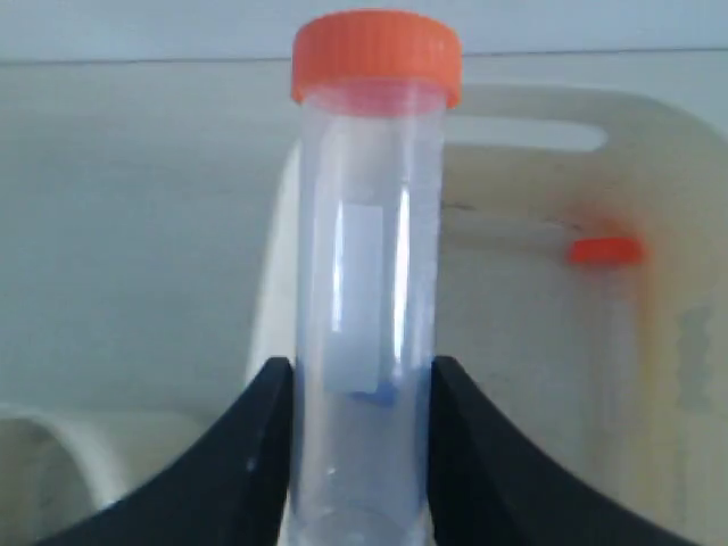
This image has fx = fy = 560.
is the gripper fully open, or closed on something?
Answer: closed on something
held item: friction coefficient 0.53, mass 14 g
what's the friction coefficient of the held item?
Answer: 0.53
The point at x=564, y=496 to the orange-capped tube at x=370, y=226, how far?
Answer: 1.9 inches
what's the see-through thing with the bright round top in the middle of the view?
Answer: a capped tube
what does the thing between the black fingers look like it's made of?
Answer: clear plastic
